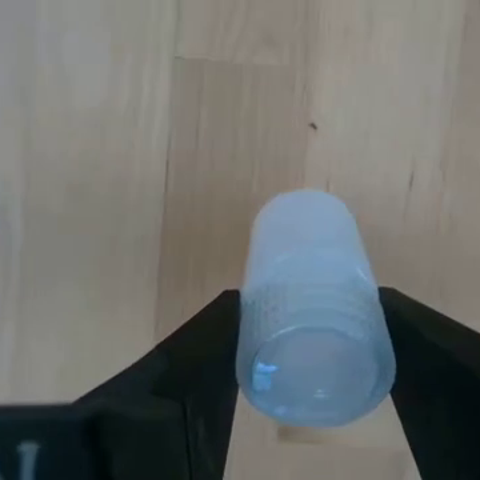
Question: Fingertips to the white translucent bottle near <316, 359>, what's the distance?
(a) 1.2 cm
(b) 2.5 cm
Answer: (b)

